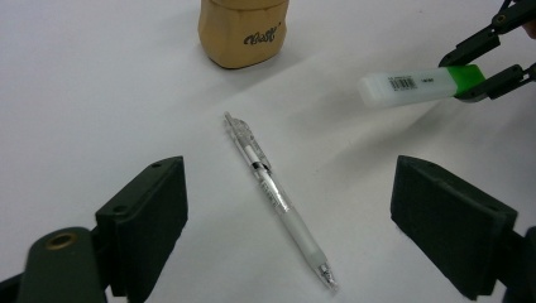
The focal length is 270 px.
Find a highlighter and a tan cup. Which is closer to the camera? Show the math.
Highlighter: at (405, 87), depth ~ 18.0 cm
Tan cup: at (243, 27), depth ~ 22.4 cm
Compare the depths: 18.0 < 22.4
Answer: highlighter
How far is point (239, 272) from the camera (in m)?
0.164
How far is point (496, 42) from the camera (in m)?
0.196
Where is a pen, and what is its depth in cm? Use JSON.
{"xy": [239, 129], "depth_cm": 21.4}
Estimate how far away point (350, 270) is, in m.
0.172
